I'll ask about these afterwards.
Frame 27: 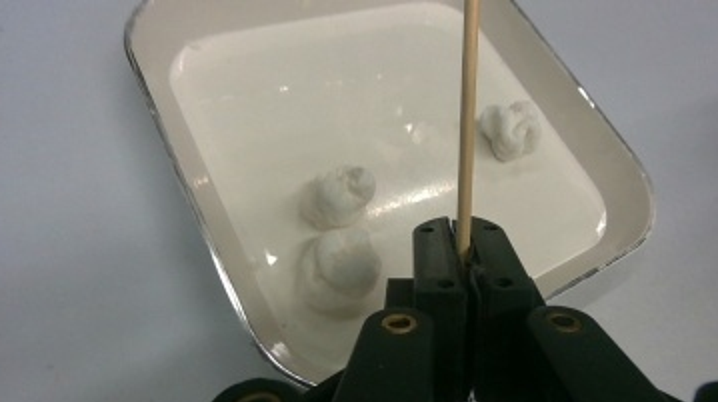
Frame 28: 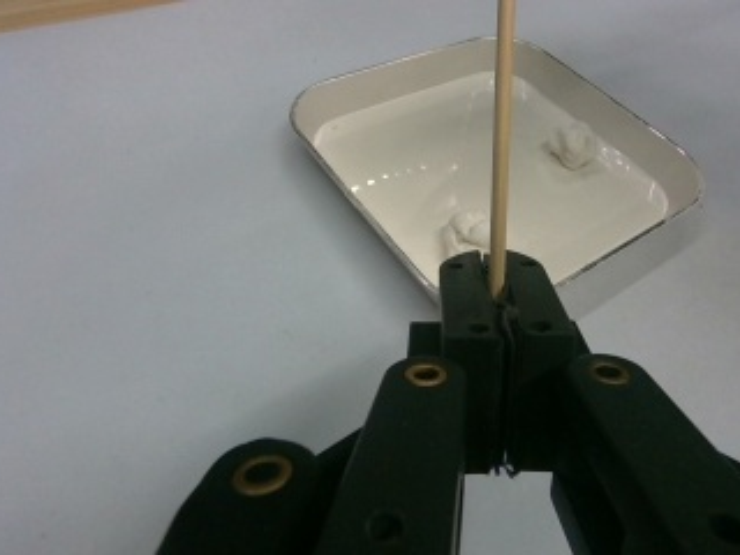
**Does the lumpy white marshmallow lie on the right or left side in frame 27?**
right

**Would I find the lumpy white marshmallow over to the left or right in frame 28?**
right

